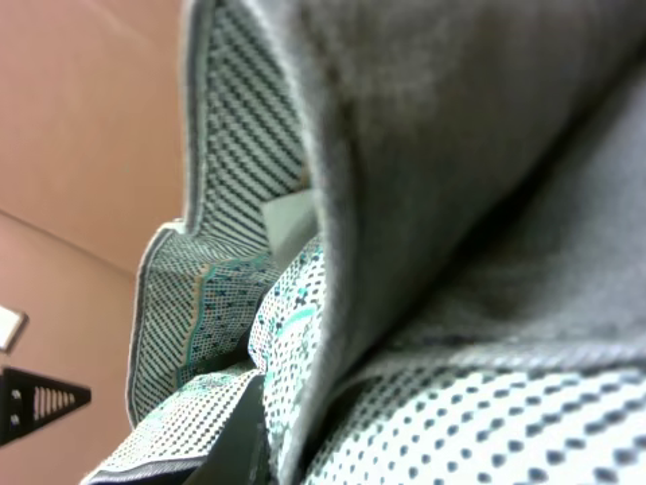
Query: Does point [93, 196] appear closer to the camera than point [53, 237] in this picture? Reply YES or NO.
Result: YES
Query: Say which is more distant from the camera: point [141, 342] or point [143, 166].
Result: point [143, 166]
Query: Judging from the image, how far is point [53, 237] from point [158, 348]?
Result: ~100.5 cm
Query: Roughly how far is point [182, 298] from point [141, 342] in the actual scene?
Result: ~2.6 cm
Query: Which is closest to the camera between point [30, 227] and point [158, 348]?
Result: point [158, 348]
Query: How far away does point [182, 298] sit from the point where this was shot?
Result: ~14.0 cm
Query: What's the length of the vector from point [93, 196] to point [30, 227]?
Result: ~38.4 cm
